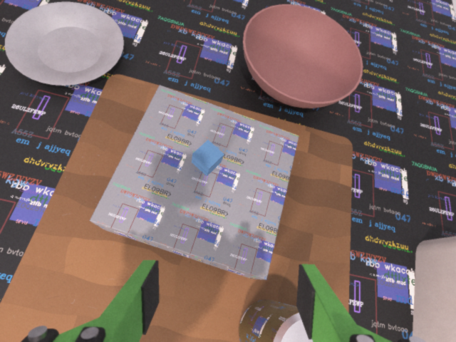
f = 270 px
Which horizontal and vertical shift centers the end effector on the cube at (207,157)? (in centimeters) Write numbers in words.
Two centimetres to the left, then four centimetres up
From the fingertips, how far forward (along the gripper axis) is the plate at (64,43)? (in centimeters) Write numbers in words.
Thirty centimetres
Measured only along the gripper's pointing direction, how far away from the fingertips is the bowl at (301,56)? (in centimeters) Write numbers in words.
Thirty-eight centimetres
